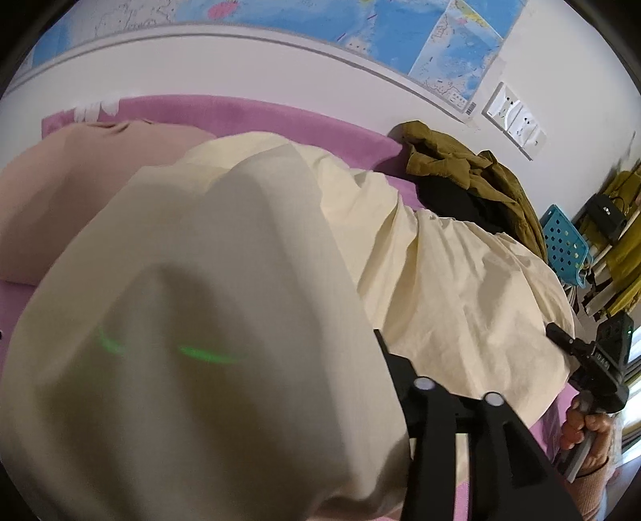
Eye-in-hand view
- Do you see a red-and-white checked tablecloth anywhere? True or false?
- false
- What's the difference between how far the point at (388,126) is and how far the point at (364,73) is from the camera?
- 80 mm
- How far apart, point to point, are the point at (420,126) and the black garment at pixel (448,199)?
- 133 mm
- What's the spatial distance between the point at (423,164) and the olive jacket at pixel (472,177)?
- 96 mm
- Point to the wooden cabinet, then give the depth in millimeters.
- not found
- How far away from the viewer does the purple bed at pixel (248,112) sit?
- 272 mm
